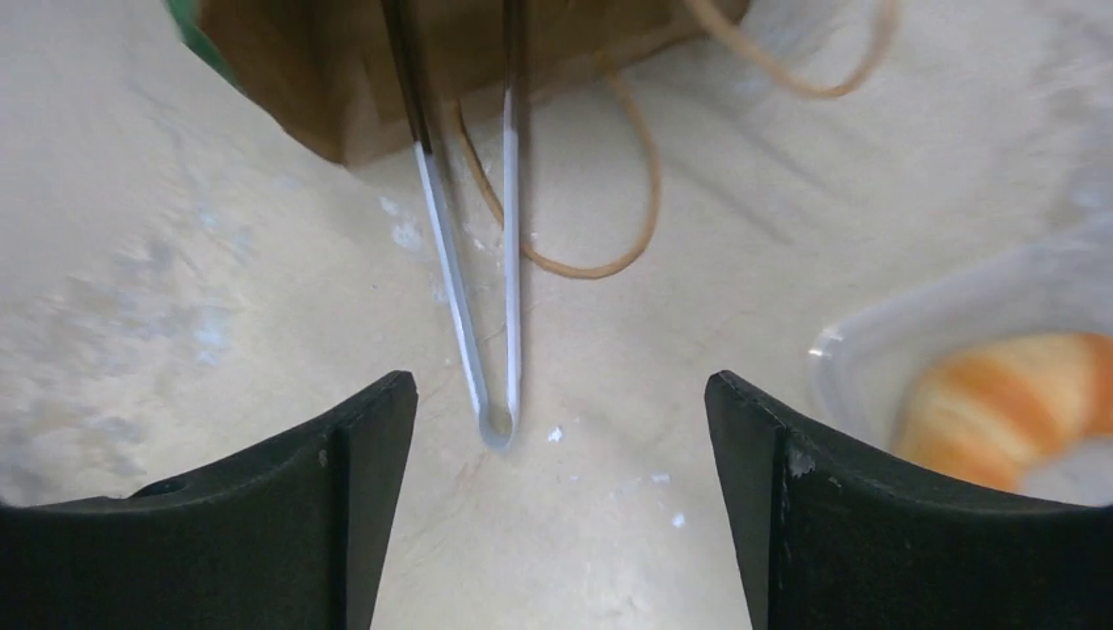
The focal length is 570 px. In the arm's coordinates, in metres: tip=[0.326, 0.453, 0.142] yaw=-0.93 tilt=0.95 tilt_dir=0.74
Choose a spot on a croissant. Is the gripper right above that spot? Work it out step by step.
Croissant: pixel (1009, 400)
Spot straight below the gripper: (599, 369)
Offset right in the picture ≈ 0.162 m
Offset up in the picture ≈ -0.011 m
Picture right, in the arm's axes = (cos(yaw), sin(yaw)) = (cos(-0.93), sin(-0.93)) = (0.598, -0.802)
Picture up, in the arm's axes = (-sin(yaw), cos(yaw)) = (0.802, 0.598)
Move = offset right × picture right + offset up × picture up = 0.162 × (0.598, -0.802) + (-0.011) × (0.802, 0.598) = (0.088, -0.137) m
Goal = tip + move = (0.326, 0.453) + (0.088, -0.137) = (0.414, 0.316) m
Distance to move = √(0.088² + (-0.137)²) = 0.163 m
Lined up (within 0.02 m)? 0.163 ≥ 0.02, so no
